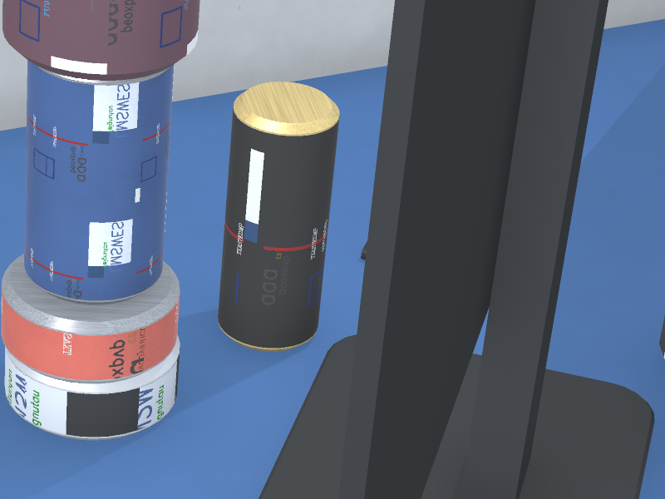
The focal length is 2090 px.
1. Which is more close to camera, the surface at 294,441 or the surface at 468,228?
surface at 468,228
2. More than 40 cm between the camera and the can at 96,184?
yes
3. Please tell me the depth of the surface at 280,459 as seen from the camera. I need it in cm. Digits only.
98.9
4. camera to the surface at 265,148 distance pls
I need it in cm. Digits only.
102.1
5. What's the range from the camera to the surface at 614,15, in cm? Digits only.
147.3
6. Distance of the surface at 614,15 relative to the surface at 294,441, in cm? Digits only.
57.8
